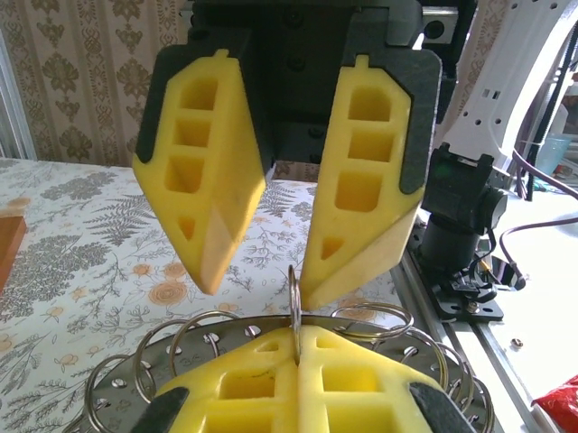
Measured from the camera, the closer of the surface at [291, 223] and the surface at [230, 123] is the surface at [230, 123].
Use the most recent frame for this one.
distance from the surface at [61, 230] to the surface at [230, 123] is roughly 47.4 centimeters
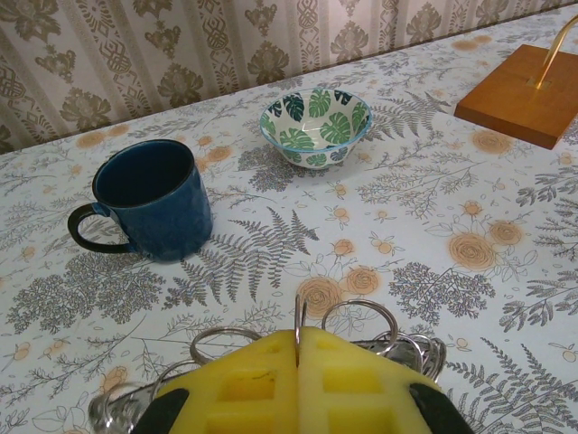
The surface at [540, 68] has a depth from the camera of 48.8 centimeters.
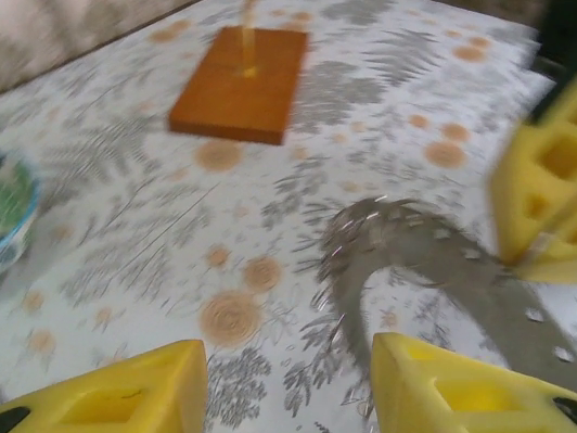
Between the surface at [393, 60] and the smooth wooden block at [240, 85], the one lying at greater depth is the surface at [393, 60].
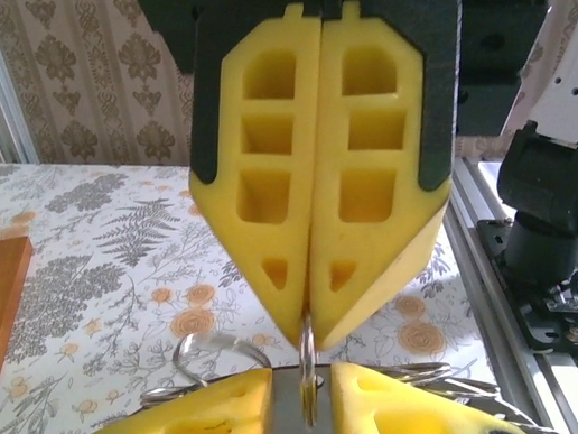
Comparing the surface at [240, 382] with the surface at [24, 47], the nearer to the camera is the surface at [240, 382].
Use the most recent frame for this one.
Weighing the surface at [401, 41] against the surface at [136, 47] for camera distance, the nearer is the surface at [401, 41].
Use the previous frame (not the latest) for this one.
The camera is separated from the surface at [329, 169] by 39.6 centimeters.
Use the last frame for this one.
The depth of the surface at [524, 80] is 64.2 centimeters.
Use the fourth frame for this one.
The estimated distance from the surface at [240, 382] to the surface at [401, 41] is 7.2 centimeters.
